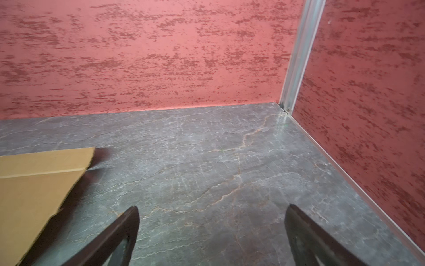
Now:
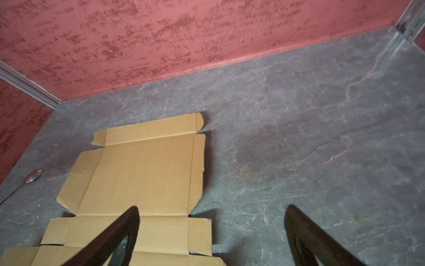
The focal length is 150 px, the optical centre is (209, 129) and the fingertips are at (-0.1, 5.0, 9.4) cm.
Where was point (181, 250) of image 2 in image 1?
out of view
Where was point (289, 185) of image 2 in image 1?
[172, 232]
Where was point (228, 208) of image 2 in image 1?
out of view
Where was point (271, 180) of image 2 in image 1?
[152, 227]
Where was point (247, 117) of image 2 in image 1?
[152, 155]
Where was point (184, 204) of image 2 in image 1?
out of view
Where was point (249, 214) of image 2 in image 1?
out of view
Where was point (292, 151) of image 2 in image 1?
[187, 191]
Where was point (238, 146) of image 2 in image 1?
[130, 186]
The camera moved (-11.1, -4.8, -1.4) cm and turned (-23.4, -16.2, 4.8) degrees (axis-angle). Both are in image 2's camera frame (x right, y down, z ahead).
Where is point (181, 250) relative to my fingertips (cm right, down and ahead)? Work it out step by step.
In image 1: out of view, so can't triangulate
Depth by eye ≈ 23.9 cm
Right of the camera ≈ -4.5 cm
Down from the camera ≈ 18.2 cm
From the fingertips = (right, down, depth) − fingertips = (-4.5, 18.2, 23.9) − (-0.1, 5.0, 9.4) = (-4.4, 13.2, 14.5) cm
Is that point where the fingertips would close? no
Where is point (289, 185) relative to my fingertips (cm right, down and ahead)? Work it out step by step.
In image 1: (172, 232)
Lens distortion: small
Corrected for the turn = (172, 232) rotated by (23.4, 16.2, -4.8) degrees = (223, 158)
Disparity in x = 223 − 289 = -66 px
Pixels from centre = 223 − 209 = 14 px
Depth = (focal length × move right − pixels from centre × move ahead) ÷ disparity = (150 × (-11.1) − 14 × (-1.4)) ÷ (-66) = (-1665 − (-19.6)) ÷ (-66) = -1645.4 ÷ (-66) = 24.9 cm
Right of the camera ≈ 13.3 cm
Down from the camera ≈ 8.7 cm
From the fingertips = (right, down, depth) − fingertips = (13.3, 8.7, 24.9) − (-0.1, 5.0, 9.4) = (13.4, 3.7, 15.5) cm
Is that point where the fingertips would close? no
